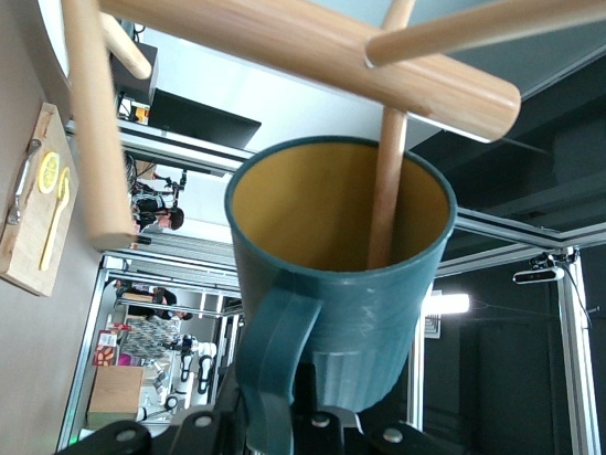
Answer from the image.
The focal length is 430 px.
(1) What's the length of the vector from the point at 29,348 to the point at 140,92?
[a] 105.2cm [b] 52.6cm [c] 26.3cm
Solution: [b] 52.6cm
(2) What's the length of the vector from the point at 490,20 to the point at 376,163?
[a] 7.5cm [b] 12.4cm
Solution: [a] 7.5cm
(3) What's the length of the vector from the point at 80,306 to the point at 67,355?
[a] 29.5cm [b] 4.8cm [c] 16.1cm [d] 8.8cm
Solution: [c] 16.1cm
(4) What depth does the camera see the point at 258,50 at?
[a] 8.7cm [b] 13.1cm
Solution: [b] 13.1cm
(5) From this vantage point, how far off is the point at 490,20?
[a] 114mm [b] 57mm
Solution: [a] 114mm
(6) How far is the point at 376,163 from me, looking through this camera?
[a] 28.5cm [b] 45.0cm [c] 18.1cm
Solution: [c] 18.1cm
